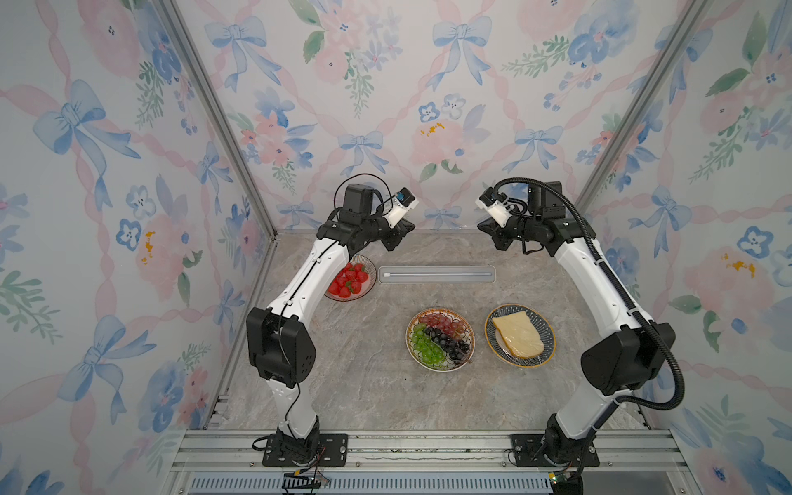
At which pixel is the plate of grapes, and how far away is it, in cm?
(437, 340), 89.6 cm
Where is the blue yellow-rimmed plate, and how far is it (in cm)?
(518, 333), 91.7 cm
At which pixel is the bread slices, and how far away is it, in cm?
(523, 339), 90.3 cm
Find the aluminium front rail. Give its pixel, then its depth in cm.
(435, 464), 74.8 cm
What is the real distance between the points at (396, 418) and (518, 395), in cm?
34.0
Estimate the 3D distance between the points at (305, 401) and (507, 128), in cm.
92.1
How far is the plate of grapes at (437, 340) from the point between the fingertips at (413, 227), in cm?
33.7
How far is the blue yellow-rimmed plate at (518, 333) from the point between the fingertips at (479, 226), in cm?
35.3
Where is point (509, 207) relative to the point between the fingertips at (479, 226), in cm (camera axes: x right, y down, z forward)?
3.6, -2.7, -12.7
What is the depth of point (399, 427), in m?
0.795
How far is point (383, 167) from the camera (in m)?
1.057
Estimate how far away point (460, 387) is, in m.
0.856
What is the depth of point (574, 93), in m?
0.866
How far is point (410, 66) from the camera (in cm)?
82.3
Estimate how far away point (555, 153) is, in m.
1.009
